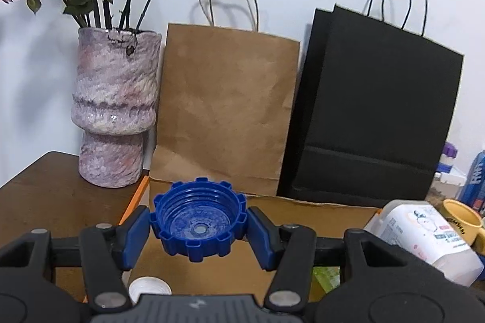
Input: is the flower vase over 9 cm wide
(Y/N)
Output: Y
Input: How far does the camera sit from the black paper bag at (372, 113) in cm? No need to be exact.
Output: The black paper bag at (372, 113) sits about 37 cm away.
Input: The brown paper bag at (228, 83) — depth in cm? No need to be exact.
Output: The camera is 43 cm from the brown paper bag at (228, 83).
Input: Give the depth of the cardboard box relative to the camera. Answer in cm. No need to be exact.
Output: 32 cm.
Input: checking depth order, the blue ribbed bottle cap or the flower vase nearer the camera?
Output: The blue ribbed bottle cap is closest.
